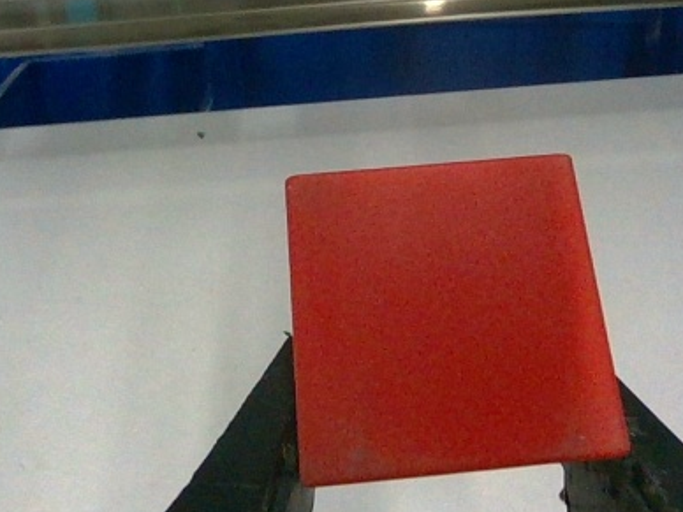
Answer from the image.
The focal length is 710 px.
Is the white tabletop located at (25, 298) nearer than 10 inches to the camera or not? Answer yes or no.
No
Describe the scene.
A red block with slightly rounded edges is close to the camera, between two dark gripper fingers. Behind it is a plain white surface with a small dark speck on it. A dark blue strip and a shiny metallic-looking band run across the top.
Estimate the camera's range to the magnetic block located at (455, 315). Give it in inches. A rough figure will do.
3 inches
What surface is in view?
A plain white surface.
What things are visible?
A red block, two dark gripper fingers, a white surface, a blue strip and a shiny metallic-looking band are visible.
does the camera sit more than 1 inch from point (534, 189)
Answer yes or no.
Yes
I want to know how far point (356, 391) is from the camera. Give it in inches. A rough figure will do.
3 inches
